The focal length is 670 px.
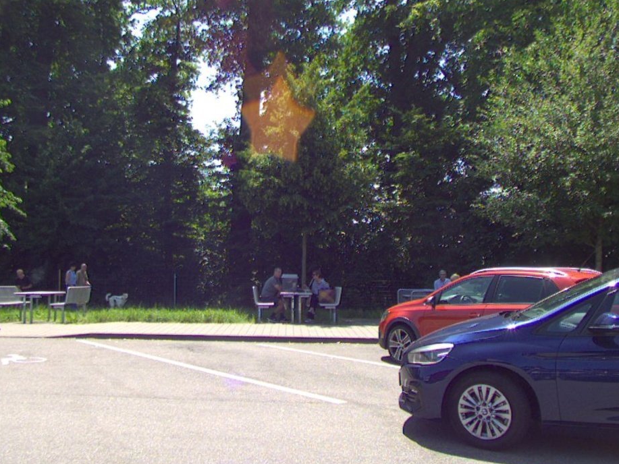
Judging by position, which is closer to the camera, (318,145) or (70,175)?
(318,145)

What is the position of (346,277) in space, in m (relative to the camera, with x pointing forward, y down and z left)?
(25.82, 1.68, -1.34)

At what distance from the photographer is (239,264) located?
26631 millimetres

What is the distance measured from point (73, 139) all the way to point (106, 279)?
5917 millimetres

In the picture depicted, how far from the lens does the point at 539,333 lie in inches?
223

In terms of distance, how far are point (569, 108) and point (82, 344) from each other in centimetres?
1341

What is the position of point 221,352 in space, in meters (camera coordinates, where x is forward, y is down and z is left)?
(11.07, 1.94, 1.49)

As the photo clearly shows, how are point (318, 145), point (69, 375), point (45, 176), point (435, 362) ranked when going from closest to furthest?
point (435, 362)
point (69, 375)
point (318, 145)
point (45, 176)

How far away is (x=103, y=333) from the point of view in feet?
41.9

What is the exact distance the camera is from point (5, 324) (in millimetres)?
14637

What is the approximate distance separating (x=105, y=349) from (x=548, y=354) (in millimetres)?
7646

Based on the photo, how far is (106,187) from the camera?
2886 cm

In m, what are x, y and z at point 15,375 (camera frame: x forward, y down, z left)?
(8.28, 1.80, 3.82)

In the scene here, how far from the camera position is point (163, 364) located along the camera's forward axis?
9631mm

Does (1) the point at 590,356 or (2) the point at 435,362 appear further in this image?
(2) the point at 435,362

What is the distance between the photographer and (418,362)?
604 centimetres

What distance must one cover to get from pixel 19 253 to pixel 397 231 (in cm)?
1590

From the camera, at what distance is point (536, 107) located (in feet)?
63.1

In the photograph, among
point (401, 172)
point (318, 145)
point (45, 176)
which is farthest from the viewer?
point (401, 172)

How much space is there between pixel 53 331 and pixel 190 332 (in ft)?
10.1

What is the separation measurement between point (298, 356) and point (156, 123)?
16945 millimetres

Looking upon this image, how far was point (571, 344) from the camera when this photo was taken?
5548 mm
